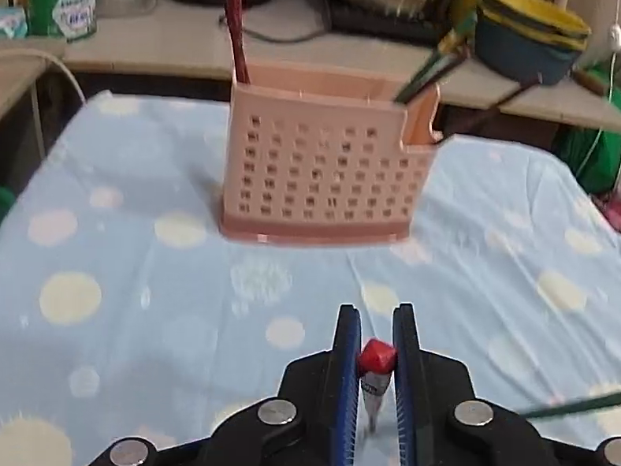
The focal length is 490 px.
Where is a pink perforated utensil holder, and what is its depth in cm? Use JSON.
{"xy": [328, 162], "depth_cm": 39.3}
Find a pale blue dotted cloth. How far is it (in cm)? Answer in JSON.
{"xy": [109, 315], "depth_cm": 31.3}
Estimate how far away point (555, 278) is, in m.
0.464
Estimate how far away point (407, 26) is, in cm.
89.5
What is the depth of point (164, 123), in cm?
53.3
